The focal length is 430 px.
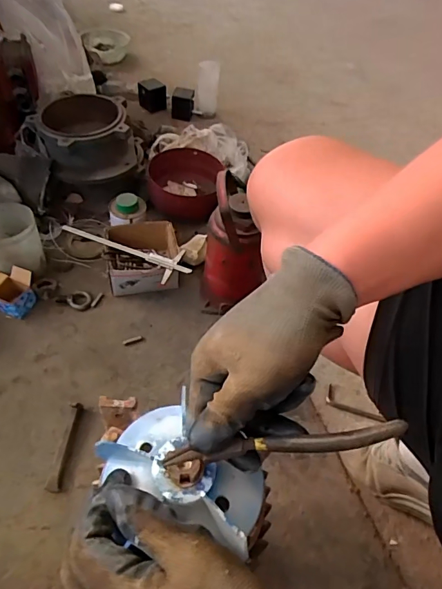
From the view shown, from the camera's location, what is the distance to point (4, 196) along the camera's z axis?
0.99 metres

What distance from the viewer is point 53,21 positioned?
46.25 inches

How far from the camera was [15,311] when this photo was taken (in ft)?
2.85

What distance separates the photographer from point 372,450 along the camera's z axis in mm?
684

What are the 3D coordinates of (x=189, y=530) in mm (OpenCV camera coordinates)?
(-20, 153, 277)

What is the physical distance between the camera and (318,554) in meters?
0.63

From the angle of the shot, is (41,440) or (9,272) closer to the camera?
(41,440)

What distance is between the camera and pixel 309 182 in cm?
44.4

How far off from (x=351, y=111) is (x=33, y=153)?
1.30 metres

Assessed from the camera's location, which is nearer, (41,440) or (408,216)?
(408,216)

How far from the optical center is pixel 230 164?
49.87 inches

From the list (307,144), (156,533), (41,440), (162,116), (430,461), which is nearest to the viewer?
(156,533)

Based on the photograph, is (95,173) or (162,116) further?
(162,116)

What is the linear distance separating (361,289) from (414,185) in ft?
0.26

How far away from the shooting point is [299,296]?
28.5 cm

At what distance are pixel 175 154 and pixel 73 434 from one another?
78.8 cm

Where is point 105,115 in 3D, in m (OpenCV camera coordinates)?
(-0.301, -0.465, 1.106)

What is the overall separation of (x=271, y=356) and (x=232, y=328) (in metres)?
0.04

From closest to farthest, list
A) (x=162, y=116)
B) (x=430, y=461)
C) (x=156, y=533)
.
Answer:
1. (x=156, y=533)
2. (x=430, y=461)
3. (x=162, y=116)

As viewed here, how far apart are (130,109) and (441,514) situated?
5.253 ft

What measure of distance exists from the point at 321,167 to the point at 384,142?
1.44 meters

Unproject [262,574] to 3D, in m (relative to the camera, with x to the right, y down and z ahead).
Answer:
(0.061, 0.408, 0.621)

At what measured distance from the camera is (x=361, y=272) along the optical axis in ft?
0.98
